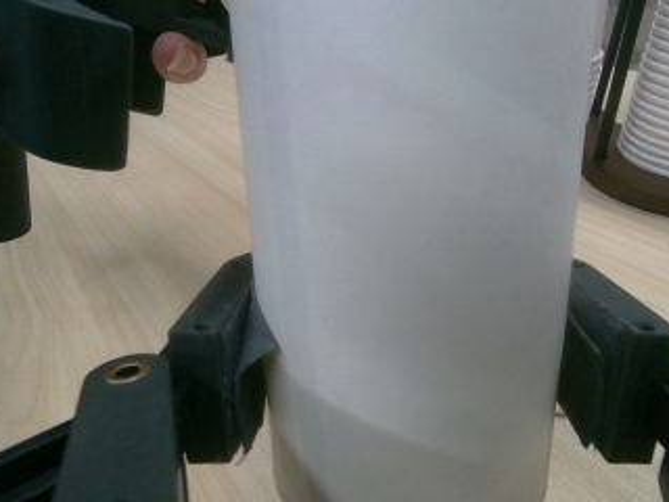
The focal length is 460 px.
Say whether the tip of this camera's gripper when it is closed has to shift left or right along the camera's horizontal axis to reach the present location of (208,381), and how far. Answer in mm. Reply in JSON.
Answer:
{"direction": "left", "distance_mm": 32}

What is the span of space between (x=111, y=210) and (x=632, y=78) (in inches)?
16.90

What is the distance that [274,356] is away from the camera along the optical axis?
66 millimetres

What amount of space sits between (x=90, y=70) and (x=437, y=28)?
0.176 feet

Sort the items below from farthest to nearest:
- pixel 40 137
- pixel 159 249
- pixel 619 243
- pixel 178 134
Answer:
pixel 178 134 > pixel 159 249 > pixel 619 243 > pixel 40 137

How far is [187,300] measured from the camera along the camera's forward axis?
0.206 meters

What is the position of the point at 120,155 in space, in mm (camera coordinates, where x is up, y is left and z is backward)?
(16, 36, -79)

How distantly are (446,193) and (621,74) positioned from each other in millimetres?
241

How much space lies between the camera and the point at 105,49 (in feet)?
0.226

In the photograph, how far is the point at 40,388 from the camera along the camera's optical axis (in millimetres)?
173

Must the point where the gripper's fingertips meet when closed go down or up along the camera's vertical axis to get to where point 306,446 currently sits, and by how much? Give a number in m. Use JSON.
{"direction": "down", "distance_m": 0.019}

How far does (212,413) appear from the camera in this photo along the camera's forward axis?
0.201ft

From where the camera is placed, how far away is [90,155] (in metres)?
0.076

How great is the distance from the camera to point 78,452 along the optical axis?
0.045 metres

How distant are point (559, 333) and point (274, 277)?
42 millimetres

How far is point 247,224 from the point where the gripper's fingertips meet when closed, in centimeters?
15.6

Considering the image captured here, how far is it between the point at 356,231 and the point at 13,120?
0.201ft

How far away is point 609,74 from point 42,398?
34.1 centimetres

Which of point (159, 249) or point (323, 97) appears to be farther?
point (159, 249)

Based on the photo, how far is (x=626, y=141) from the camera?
0.819ft

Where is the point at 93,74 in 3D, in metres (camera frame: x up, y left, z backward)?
(0.027, 0.036, -0.070)

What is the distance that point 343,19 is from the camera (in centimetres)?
4.6

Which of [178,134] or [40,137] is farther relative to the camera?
[178,134]

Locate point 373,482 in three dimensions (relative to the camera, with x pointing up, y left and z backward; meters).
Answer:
(-0.032, -0.005, -0.062)

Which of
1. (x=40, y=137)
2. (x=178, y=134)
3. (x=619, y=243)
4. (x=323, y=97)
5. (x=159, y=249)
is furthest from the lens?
(x=178, y=134)

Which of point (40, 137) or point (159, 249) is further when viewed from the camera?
point (159, 249)

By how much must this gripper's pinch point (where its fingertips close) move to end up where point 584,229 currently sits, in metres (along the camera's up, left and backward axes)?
(0.020, -0.111, -0.110)
